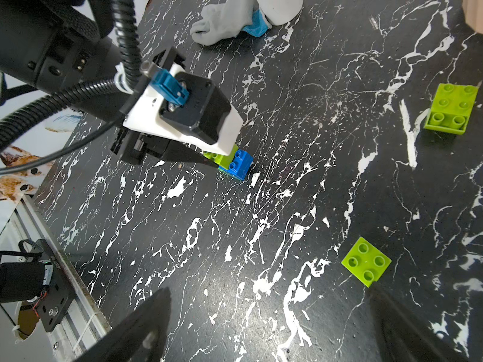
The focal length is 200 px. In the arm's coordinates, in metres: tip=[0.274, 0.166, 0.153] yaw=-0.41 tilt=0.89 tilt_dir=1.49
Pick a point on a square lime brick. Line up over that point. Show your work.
Square lime brick: pixel (366, 261)
Spot straight below the gripper: (321, 281)
Offset right in the image ~ 0.047 m
Offset up in the image ~ 0.017 m
Image right, in the arm's axes = (cos(yaw), sin(yaw)) = (cos(-0.41), sin(-0.41)) = (0.917, -0.399)
Image up, in the arm's axes = (-sin(yaw), cos(yaw)) = (0.399, 0.917)
Move = offset right * image right + offset up * image up = 0.047 * (0.917, -0.399) + 0.017 * (0.399, 0.917) = (0.050, -0.003) m
Target = tip + move = (0.274, 0.166) + (0.050, -0.003) = (0.324, 0.163) m
Length of the move = sqrt(0.050**2 + (-0.003)**2) = 0.050 m
Lined up before moving (within 0.02 m)? 0.050 >= 0.02, so no
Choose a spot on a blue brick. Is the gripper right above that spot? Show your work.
Blue brick: pixel (241, 162)
Spot straight below the gripper: (321, 281)
Offset right in the image ~ -0.084 m
Offset up in the image ~ 0.129 m
Image right, in the arm's axes = (cos(yaw), sin(yaw)) = (cos(-0.41), sin(-0.41)) = (0.917, -0.399)
Image up, in the arm's axes = (-sin(yaw), cos(yaw)) = (0.399, 0.917)
Move = offset right * image right + offset up * image up = -0.084 * (0.917, -0.399) + 0.129 * (0.399, 0.917) = (-0.026, 0.152) m
Target = tip + move = (0.274, 0.166) + (-0.026, 0.152) = (0.248, 0.318) m
Length of the move = sqrt((-0.026)**2 + 0.152**2) = 0.154 m
Lined up (within 0.02 m)? 0.154 >= 0.02, so no
